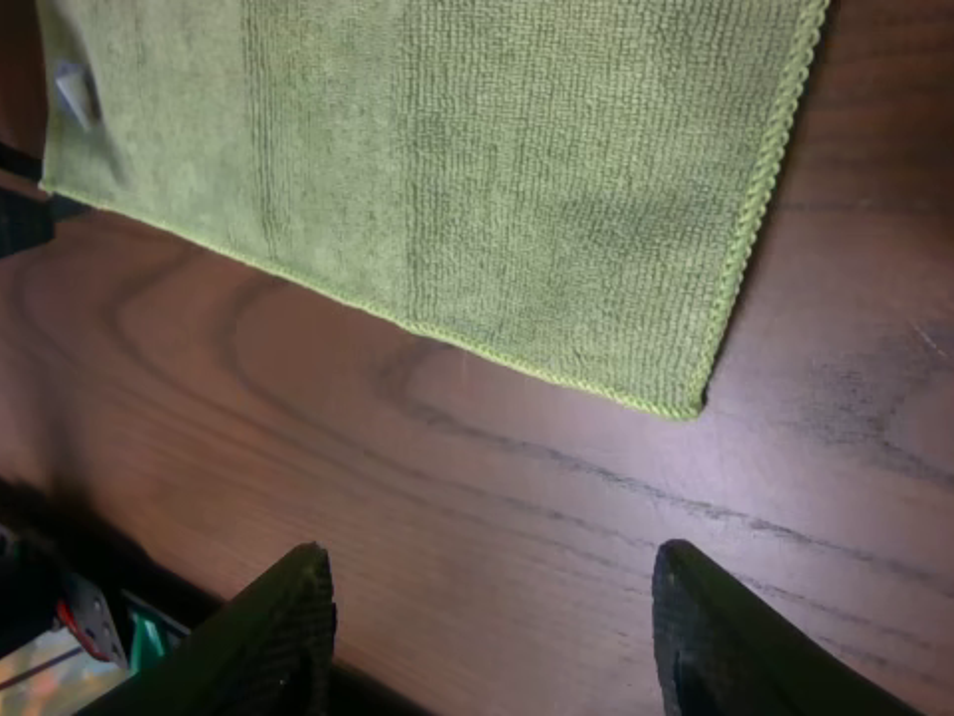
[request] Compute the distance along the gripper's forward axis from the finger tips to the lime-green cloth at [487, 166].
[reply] 105 mm
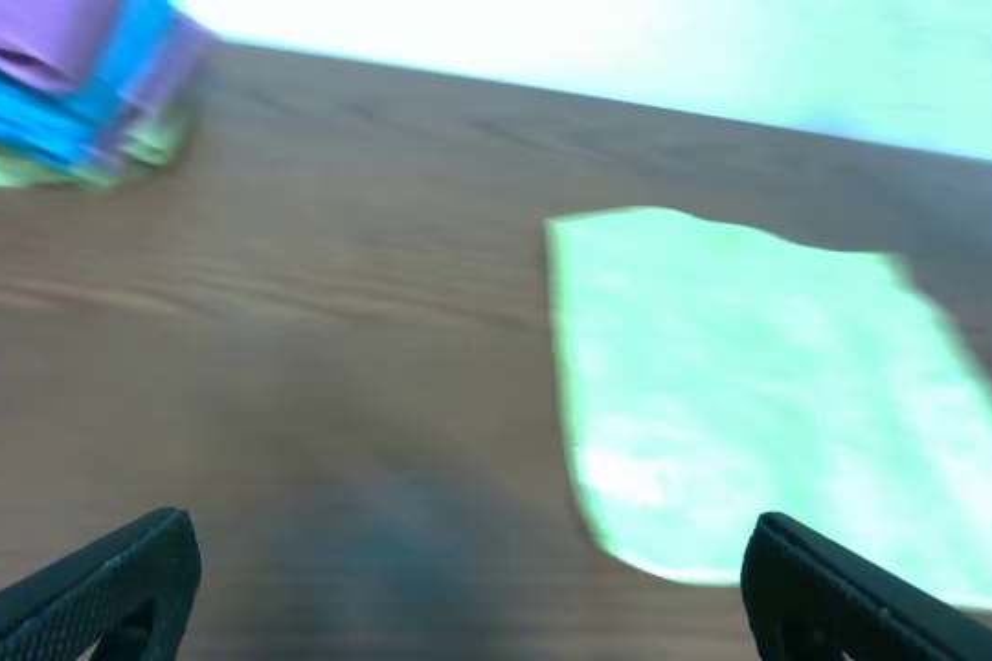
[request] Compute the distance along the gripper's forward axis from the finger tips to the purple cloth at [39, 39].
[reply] 249 mm
